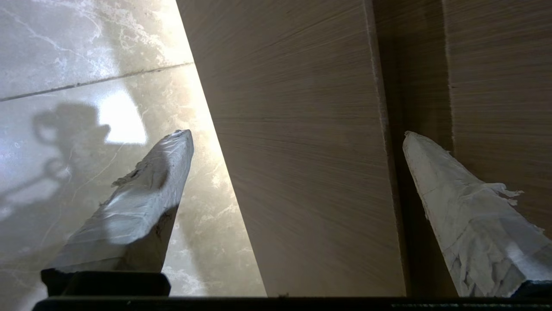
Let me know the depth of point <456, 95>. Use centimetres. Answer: Roughly 10.2cm from the viewpoint.
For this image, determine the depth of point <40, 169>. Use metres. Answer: Its depth is about 0.424m.
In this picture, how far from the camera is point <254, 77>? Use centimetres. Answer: Point <254, 77> sits about 20.7cm away.
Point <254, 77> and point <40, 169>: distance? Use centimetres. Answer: That's roughly 41.3cm.
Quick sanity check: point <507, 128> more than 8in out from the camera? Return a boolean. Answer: False
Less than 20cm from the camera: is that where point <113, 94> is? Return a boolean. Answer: False
